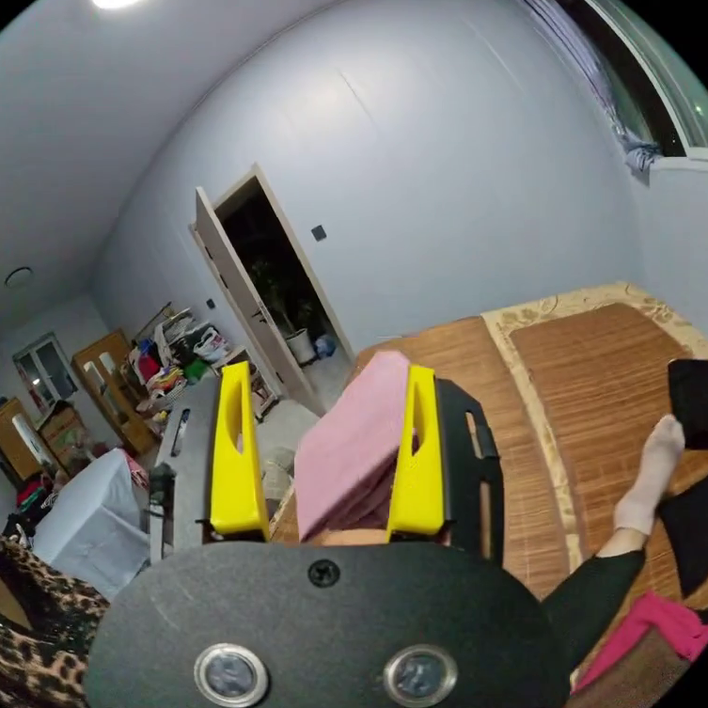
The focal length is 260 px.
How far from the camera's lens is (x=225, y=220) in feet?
8.572

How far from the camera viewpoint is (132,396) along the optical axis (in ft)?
10.728

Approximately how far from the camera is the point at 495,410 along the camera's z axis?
77.5 cm

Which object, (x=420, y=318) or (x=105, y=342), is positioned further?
(x=105, y=342)

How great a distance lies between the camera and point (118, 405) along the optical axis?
314.6 centimetres

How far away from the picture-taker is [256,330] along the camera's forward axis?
2.672 m

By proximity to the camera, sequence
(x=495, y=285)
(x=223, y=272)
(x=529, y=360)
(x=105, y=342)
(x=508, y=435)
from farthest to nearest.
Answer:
(x=105, y=342) > (x=223, y=272) > (x=495, y=285) > (x=529, y=360) > (x=508, y=435)

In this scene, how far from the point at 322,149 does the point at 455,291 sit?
152.3 centimetres

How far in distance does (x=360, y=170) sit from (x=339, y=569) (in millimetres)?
2212

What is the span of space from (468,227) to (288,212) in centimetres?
146.8

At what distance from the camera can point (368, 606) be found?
0.036 metres

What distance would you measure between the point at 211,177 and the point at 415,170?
1933 millimetres

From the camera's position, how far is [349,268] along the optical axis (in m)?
2.154

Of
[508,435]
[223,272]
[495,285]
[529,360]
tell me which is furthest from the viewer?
[223,272]

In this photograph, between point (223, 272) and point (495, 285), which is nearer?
point (495, 285)

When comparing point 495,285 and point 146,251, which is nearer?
point 495,285

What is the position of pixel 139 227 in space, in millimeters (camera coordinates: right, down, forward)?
(-2823, -1787, 2561)

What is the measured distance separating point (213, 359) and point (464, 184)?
280.3cm

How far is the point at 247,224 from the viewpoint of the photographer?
102.14 inches

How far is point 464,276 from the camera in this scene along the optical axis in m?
1.888

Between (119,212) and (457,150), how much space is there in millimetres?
4266

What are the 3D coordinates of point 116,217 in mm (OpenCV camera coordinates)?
(-3458, -2137, 2584)

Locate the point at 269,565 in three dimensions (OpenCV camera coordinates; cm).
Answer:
(-1.7, 4.3, 4.1)
